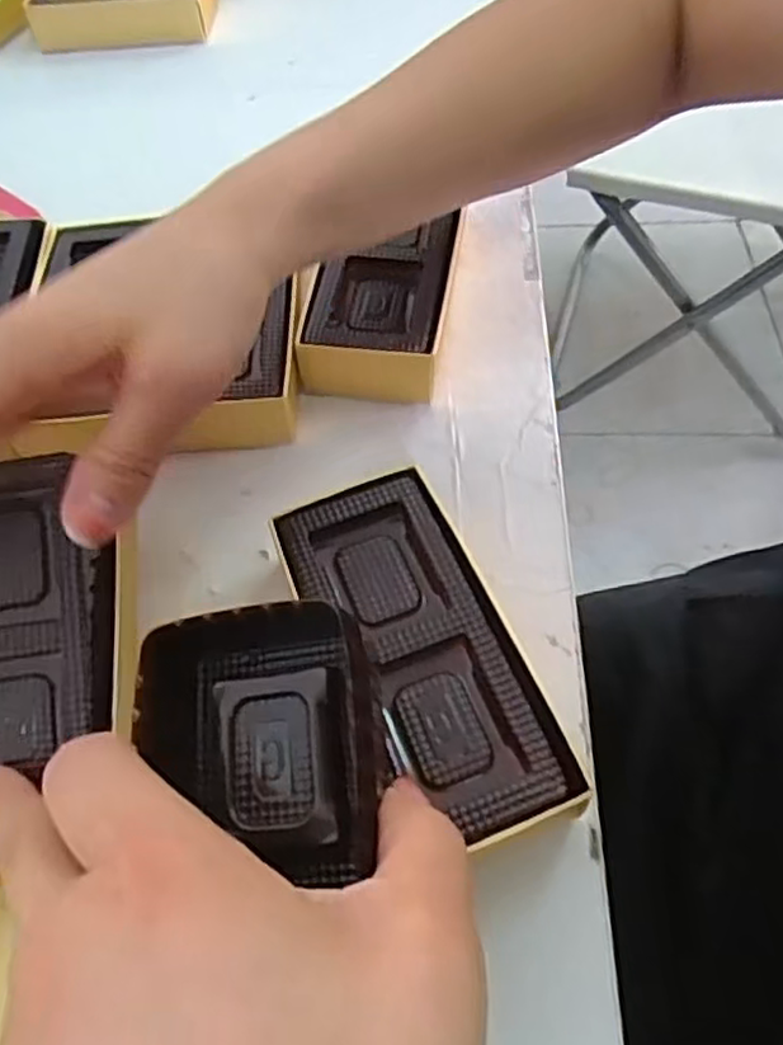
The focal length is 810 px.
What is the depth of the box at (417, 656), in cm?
25.6
